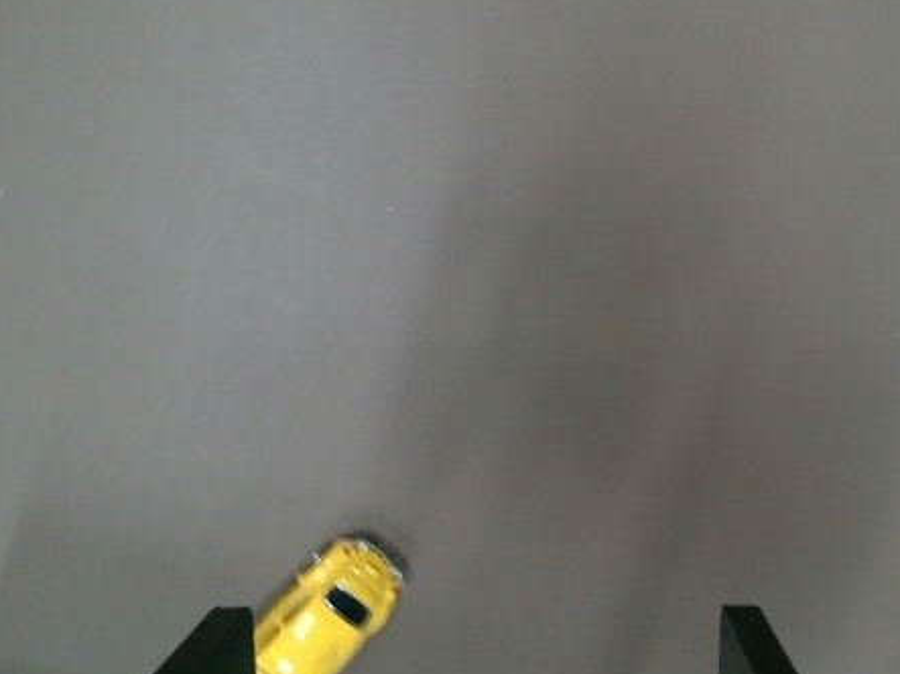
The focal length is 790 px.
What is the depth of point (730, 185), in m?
0.409
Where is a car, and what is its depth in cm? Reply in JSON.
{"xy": [326, 620], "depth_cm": 37.4}
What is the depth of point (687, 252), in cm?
41.0
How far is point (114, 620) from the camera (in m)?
0.389
